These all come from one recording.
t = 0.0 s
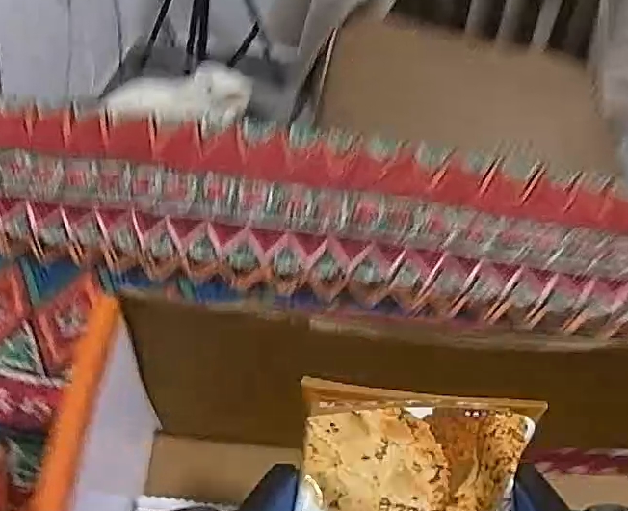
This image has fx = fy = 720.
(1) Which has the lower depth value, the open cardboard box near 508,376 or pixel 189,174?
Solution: the open cardboard box near 508,376
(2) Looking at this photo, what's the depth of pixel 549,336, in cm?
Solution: around 20.7 cm
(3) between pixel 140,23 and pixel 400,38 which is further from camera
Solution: pixel 140,23
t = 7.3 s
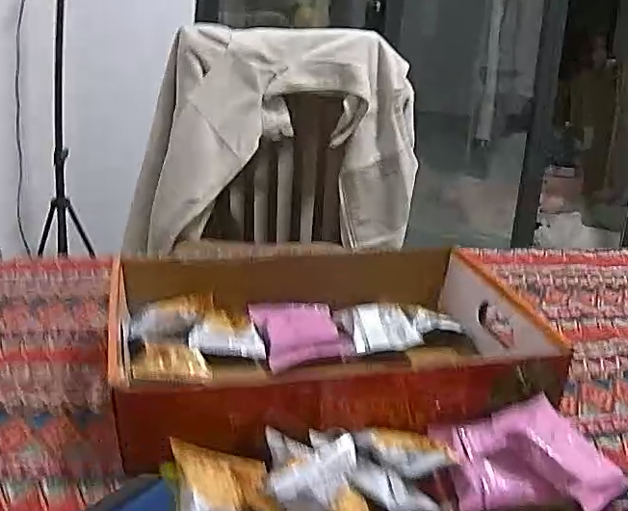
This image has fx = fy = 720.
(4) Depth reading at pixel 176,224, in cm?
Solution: around 139.2 cm
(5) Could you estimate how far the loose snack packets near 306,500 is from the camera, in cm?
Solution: around 35.6 cm
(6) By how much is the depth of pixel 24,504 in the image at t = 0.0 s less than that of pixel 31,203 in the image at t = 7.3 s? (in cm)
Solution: 164.4 cm
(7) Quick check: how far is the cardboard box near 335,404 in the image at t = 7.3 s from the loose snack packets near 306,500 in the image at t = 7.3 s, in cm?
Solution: around 10.2 cm
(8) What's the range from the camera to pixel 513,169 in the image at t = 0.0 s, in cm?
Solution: around 37.4 cm
